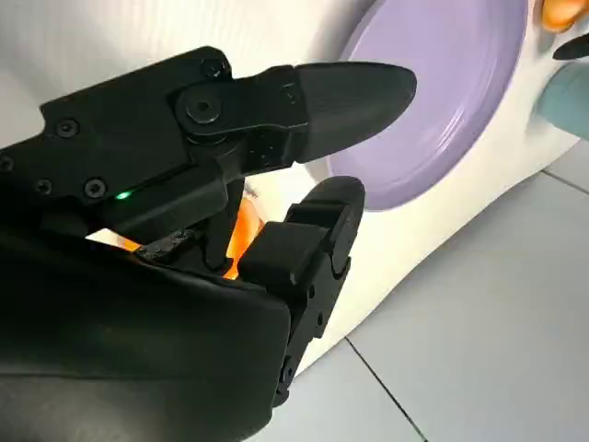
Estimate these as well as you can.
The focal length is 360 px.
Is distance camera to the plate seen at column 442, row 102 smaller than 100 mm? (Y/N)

N

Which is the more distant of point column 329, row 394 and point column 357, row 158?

point column 329, row 394

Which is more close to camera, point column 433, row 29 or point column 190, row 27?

point column 190, row 27

